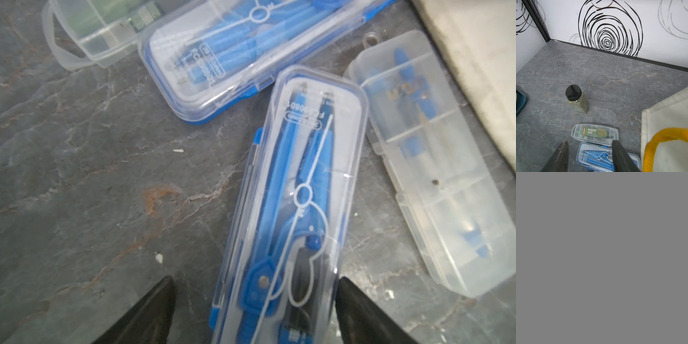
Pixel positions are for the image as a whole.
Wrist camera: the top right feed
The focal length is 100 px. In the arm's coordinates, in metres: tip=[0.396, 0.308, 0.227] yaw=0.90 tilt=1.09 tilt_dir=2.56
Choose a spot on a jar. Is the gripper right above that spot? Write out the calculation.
Jar: at (578, 100)
Spot straight below the gripper: (604, 157)
Error right in the image ≈ -0.057 m
Error up in the image ≈ 0.120 m
Image right, in the arm's axes = (cos(yaw), sin(yaw)) = (cos(0.90), sin(0.90)) = (0.622, 0.783)
Image up, in the arm's axes = (-sin(yaw), cos(yaw)) = (-0.783, 0.622)
Move = error right × image right + error up × image up = -0.057 × (0.622, 0.783) + 0.120 × (-0.783, 0.622) = (-0.129, 0.030) m
Goal = tip + move = (0.396, 0.308) + (-0.129, 0.030) = (0.267, 0.338) m
Distance to move = √((-0.129)² + 0.030²) = 0.132 m
Lined up (within 0.02 m)? 0.132 ≥ 0.02, so no
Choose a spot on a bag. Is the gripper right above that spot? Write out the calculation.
Bag: at (682, 108)
Spot straight below the gripper: (604, 157)
Error right in the image ≈ 0.137 m
Error up in the image ≈ 0.056 m
Image right, in the arm's axes = (cos(yaw), sin(yaw)) = (cos(0.90), sin(0.90)) = (0.622, 0.783)
Image up, in the arm's axes = (-sin(yaw), cos(yaw)) = (-0.783, 0.622)
Move = error right × image right + error up × image up = 0.137 × (0.622, 0.783) + 0.056 × (-0.783, 0.622) = (0.041, 0.142) m
Goal = tip + move = (0.396, 0.308) + (0.041, 0.142) = (0.437, 0.450) m
Distance to move = √(0.041² + 0.142²) = 0.148 m
Lined up (within 0.02 m)? 0.148 ≥ 0.02, so no
